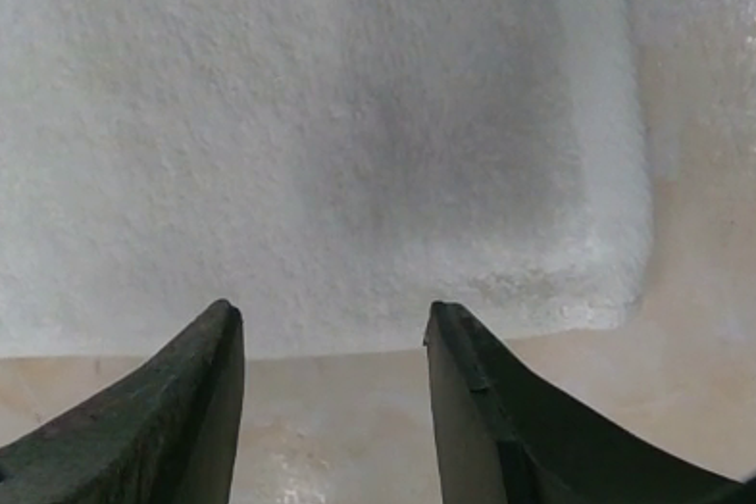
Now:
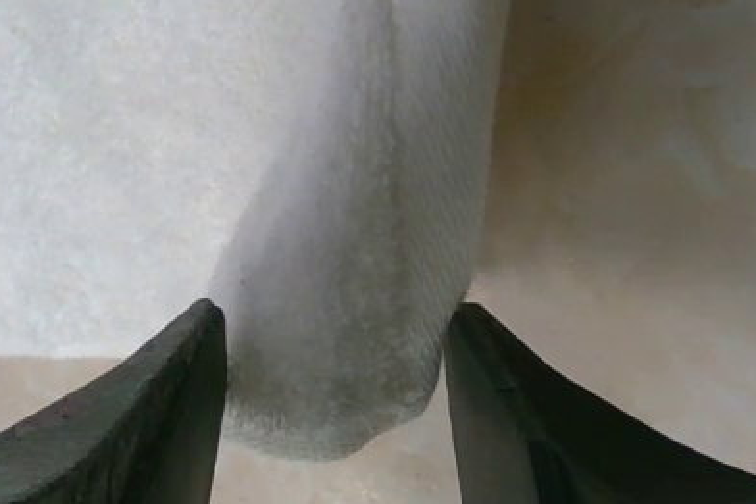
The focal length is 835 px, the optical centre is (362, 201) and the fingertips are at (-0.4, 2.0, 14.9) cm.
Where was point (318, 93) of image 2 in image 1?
[317, 70]
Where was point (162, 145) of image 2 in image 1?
[111, 122]
